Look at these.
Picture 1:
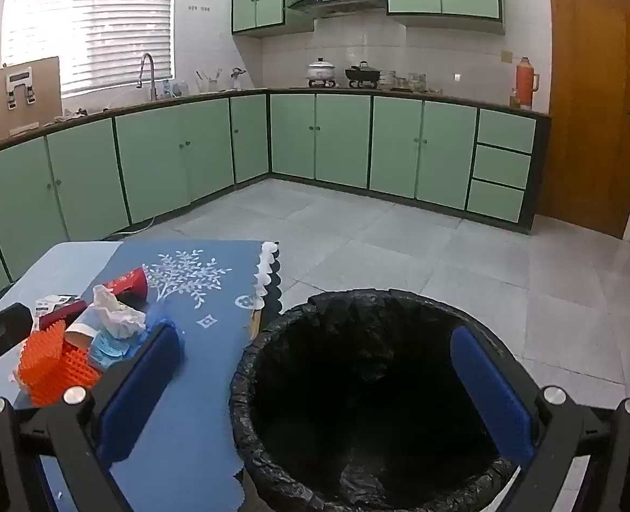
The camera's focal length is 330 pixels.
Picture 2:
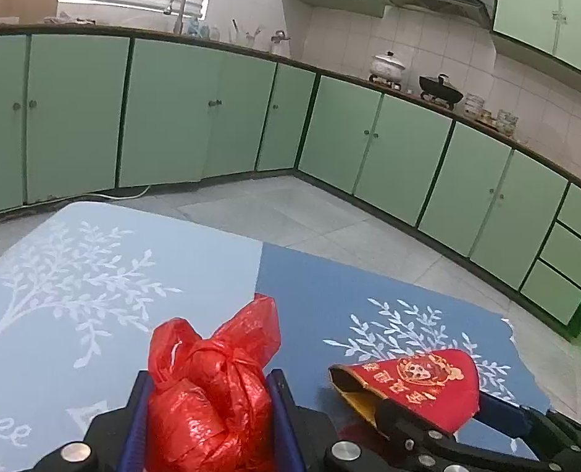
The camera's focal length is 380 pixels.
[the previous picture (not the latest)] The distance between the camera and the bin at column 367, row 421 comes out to 0.50 m.
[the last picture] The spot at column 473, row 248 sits 1.96 m from the camera.
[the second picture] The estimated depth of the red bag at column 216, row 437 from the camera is 0.09 m.
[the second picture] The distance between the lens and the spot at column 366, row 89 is 2.15 m.
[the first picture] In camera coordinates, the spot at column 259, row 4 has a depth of 2.16 m.
